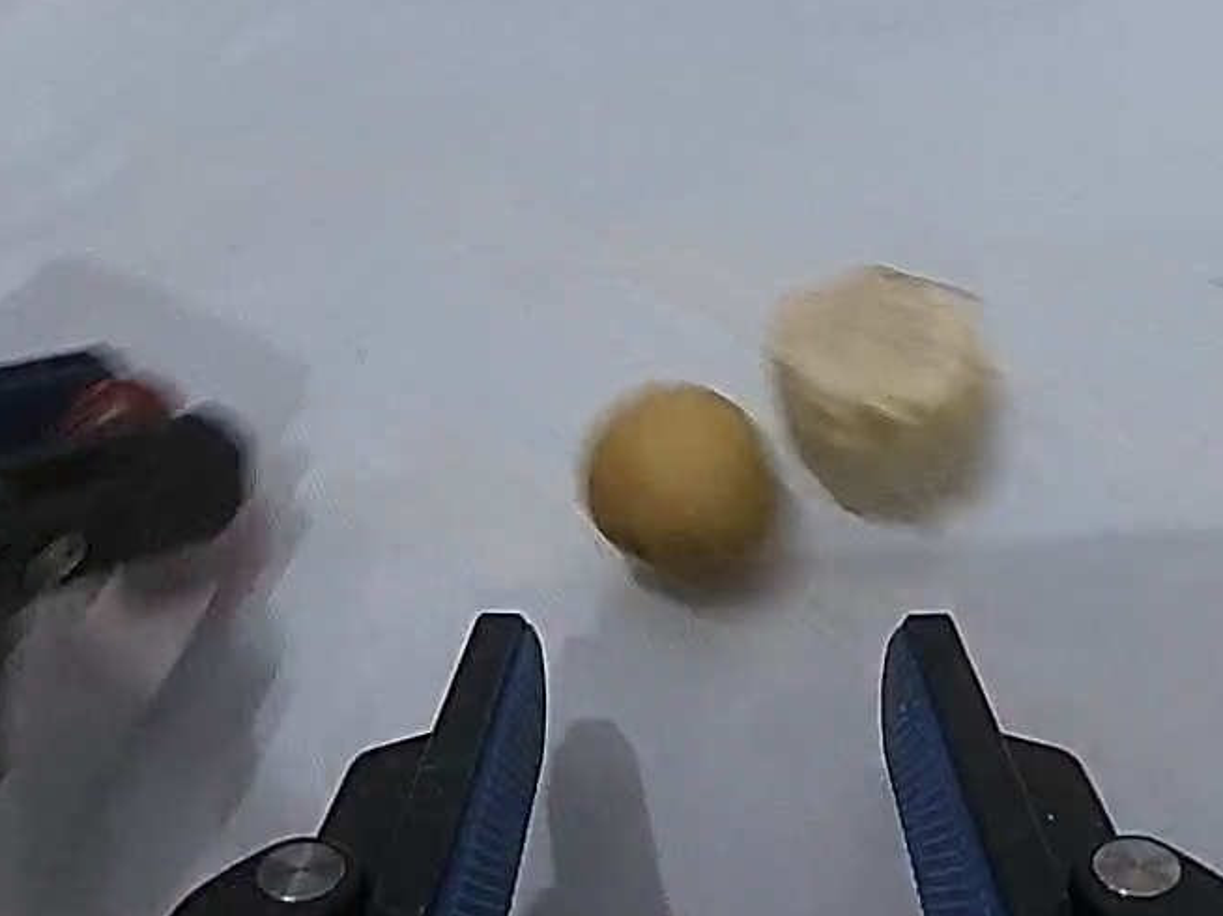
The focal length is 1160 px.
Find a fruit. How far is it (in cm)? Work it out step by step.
Location: (681, 485)
Endpoints: (621, 553), (752, 422)
Size in the image = sqrt((752 - 621)^2 + (553 - 422)^2) = 185 px
Real size: about 2.3 cm
Depth = focal length * real size / size in the image = 1160 * 2.3 / 185 = 14.4 cm
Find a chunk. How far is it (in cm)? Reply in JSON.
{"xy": [887, 395], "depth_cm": 14.2}
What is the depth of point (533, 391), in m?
0.18
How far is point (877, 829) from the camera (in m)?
0.12
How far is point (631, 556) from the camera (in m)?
0.15
